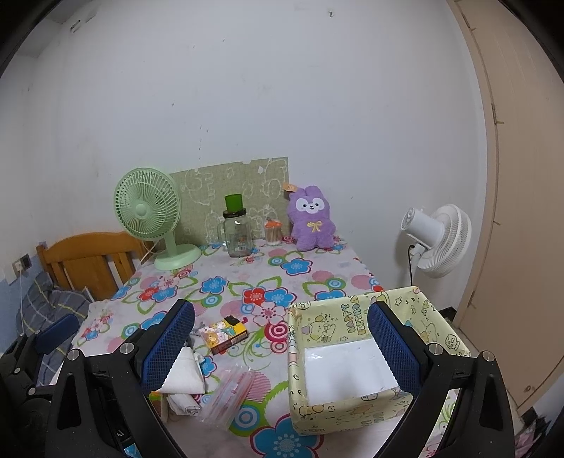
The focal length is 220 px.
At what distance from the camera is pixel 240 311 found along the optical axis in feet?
1.39

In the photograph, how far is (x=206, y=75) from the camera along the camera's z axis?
563 mm

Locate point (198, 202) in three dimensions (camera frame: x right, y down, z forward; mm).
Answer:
(-293, -143, 737)

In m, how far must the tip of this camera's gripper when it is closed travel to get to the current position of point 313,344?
0.21

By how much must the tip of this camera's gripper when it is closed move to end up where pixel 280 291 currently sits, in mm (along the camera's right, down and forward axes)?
(0, 75, 347)

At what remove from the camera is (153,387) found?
0.198 feet

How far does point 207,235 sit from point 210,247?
0.173 feet

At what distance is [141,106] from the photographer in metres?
0.57

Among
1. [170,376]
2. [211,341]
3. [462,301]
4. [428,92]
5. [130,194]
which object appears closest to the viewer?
[170,376]

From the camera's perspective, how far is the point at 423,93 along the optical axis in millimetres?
605

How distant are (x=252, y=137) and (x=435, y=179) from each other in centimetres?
78.4

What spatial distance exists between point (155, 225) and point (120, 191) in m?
0.15

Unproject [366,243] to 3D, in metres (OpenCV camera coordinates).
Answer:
(0.349, 0.009, 0.837)

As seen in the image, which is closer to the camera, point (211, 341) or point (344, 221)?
point (211, 341)

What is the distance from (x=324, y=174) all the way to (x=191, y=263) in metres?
0.54

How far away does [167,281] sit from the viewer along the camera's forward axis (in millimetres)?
555

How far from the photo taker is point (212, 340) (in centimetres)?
31.7

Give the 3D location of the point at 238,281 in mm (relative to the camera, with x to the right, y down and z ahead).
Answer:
(-104, 100, 530)

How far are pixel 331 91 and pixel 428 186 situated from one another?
0.56 m

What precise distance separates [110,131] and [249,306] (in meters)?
0.85

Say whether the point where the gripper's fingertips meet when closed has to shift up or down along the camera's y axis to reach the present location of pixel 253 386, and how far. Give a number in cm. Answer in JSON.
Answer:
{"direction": "down", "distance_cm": 16.9}

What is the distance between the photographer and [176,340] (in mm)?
86

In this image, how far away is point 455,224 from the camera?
0.56 metres

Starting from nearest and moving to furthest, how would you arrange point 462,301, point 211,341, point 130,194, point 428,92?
point 211,341 → point 130,194 → point 428,92 → point 462,301

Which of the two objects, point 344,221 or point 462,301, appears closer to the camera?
point 344,221

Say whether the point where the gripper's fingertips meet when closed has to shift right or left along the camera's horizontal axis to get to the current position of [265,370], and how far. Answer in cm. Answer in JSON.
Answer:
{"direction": "left", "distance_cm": 2.4}

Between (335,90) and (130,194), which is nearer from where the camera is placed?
(130,194)
